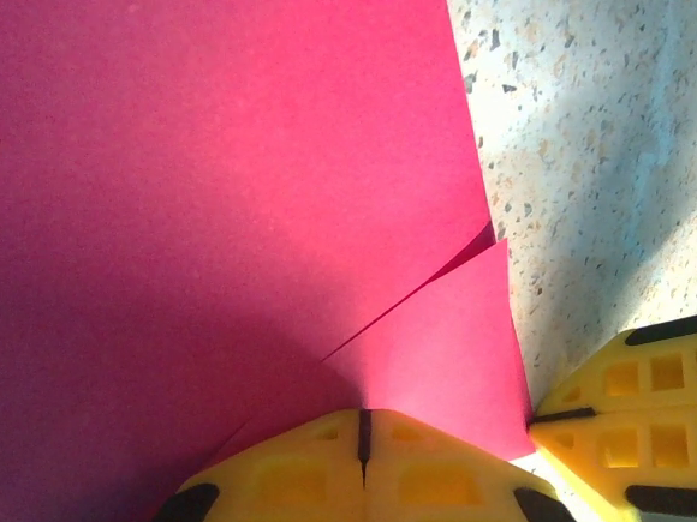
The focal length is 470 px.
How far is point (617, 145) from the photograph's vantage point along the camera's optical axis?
122 millimetres

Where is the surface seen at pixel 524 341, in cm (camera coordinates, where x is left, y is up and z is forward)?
(-4.7, -2.2, 12.4)

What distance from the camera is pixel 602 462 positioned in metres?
0.12

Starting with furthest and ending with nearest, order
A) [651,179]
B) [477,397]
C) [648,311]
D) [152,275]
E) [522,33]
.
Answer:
[648,311] → [651,179] → [477,397] → [522,33] → [152,275]

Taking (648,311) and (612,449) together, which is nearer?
(612,449)

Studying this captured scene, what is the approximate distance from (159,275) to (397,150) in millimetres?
43

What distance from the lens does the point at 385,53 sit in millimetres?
72

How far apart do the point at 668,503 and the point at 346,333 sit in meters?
0.08

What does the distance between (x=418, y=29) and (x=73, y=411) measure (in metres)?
0.07

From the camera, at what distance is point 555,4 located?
0.09 metres

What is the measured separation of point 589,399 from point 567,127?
74mm

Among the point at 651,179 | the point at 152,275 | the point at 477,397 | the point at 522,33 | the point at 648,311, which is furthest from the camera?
the point at 648,311

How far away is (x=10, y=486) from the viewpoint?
5.9 cm

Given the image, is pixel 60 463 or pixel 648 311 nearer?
pixel 60 463

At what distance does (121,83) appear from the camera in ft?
0.17

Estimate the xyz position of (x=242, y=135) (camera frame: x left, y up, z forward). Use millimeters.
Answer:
(14, 17, 63)

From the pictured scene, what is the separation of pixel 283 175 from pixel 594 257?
10.5cm

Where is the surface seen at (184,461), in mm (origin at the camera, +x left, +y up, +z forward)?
(25, -31, 73)

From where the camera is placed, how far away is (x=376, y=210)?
80 mm

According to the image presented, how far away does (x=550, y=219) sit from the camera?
114 mm

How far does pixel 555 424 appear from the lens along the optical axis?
5.11 inches

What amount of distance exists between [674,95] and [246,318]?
5.47 inches

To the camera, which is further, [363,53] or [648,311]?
[648,311]
